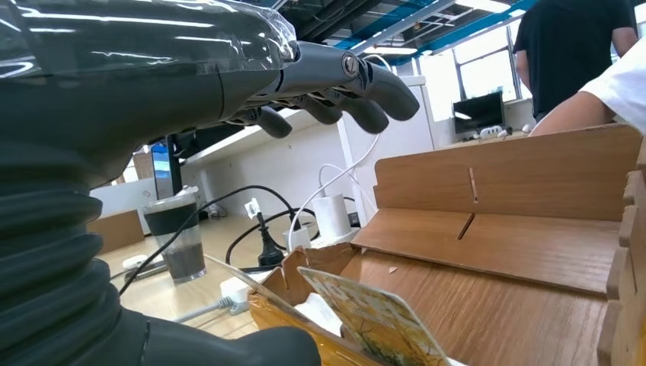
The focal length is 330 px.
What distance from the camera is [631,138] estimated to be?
0.530ft
